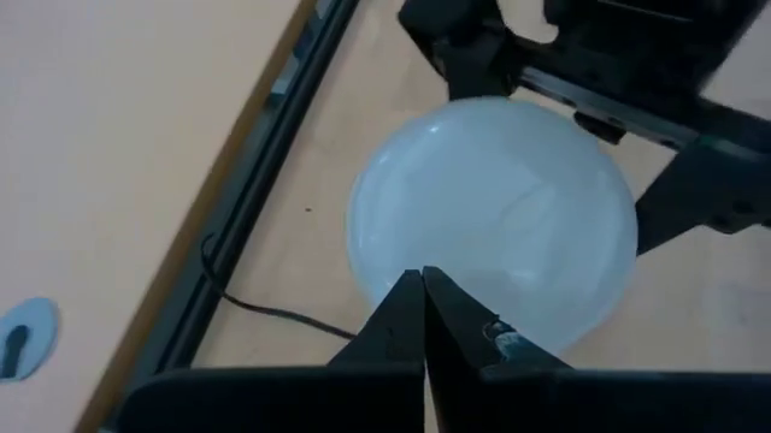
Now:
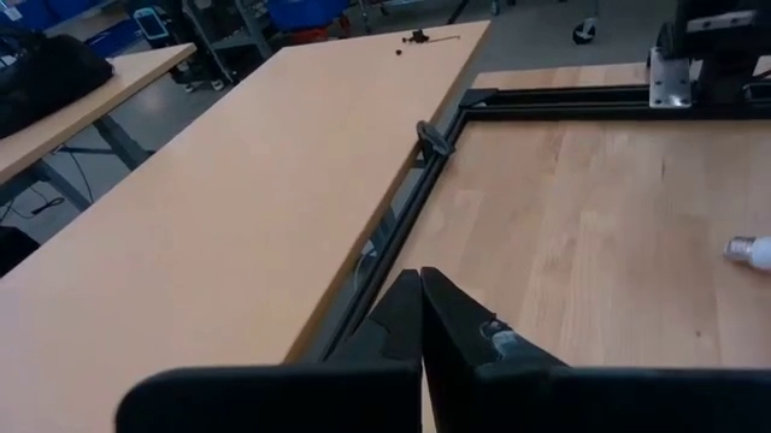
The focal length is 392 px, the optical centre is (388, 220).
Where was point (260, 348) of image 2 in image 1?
[144, 211]
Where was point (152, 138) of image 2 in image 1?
out of view
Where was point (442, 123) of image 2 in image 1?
out of view
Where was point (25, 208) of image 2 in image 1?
out of view
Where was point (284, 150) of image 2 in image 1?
out of view
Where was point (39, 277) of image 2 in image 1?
out of view
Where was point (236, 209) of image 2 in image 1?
[89, 31]
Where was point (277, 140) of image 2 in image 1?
out of view
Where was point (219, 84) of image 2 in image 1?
out of view
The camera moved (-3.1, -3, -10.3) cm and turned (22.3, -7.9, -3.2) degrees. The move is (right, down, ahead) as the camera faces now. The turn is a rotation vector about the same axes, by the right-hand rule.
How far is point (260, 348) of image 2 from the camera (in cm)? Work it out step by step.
Same point in image 1: (144, 211)
Lens distortion: small
Without the rotation = (144, 211) rotated by (-22.3, 7.9, 3.2) degrees = (198, 353)
Disparity in x = 198 − 260 = -62 px
Pixels from centre = 198 − 388 = -190 px
Depth = (focal length × move right − pixels from centre × move ahead) / disparity = (392 × (-3.1) − (-190) × (-10.3)) / (-62) = (-1215.2 − 1957) / (-62) = -3172.2 / (-62) = 51.2 cm
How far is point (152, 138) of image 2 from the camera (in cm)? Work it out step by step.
Same point in image 1: out of view, so can't triangulate
Estimated depth ≈ 330.9 cm
